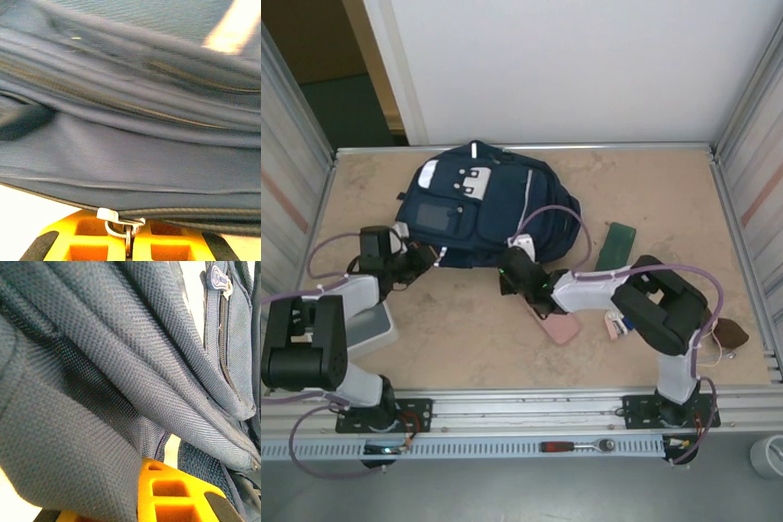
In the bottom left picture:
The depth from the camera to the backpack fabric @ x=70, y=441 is 5 cm.
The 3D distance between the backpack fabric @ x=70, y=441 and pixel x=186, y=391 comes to 5 cm.
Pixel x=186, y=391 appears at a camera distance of 8 cm.
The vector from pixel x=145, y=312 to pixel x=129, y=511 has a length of 6 cm.
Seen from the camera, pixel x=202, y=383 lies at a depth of 9 cm.
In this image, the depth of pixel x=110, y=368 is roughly 6 cm.
